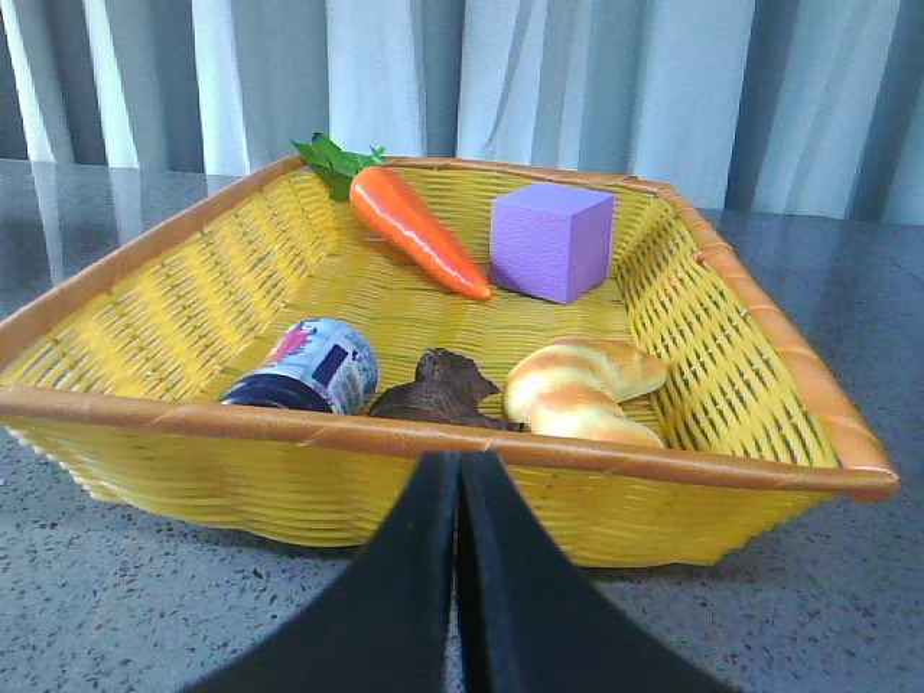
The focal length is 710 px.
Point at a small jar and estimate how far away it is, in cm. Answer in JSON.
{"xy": [322, 364], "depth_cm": 28.1}
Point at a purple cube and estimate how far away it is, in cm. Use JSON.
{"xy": [550, 227], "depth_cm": 44.1}
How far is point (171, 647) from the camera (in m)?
0.23
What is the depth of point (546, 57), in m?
0.68
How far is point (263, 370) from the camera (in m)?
0.27
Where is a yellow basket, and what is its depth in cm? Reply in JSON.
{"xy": [117, 364], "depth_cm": 28.4}
